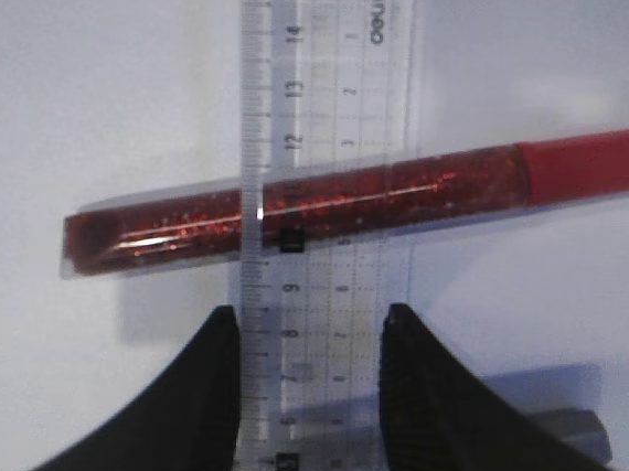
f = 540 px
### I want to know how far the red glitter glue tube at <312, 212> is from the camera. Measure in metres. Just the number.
0.110

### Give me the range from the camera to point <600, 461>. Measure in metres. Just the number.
0.128

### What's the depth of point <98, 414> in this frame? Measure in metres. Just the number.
0.136

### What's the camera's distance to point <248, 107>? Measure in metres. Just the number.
0.106

